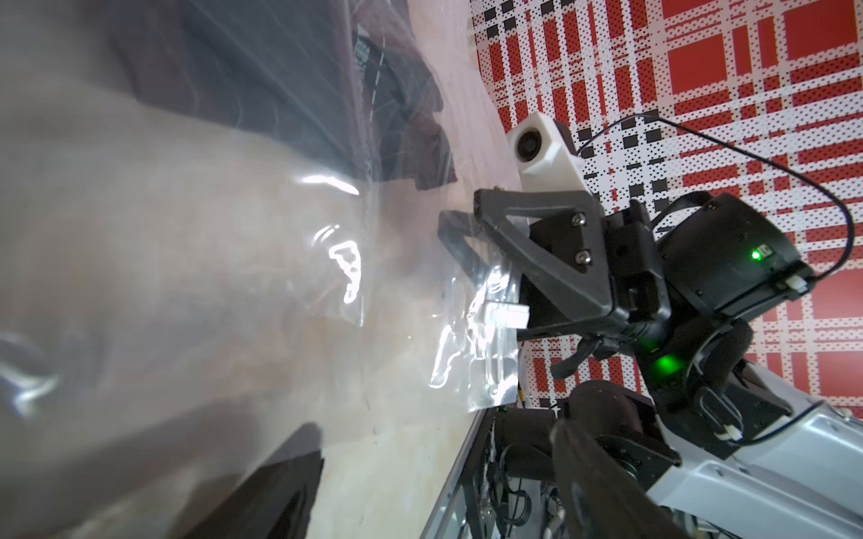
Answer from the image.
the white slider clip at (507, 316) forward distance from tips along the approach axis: 6.3 cm
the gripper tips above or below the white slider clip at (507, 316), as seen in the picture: below
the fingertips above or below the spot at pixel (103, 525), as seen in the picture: above
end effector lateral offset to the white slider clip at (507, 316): 3.6 cm right
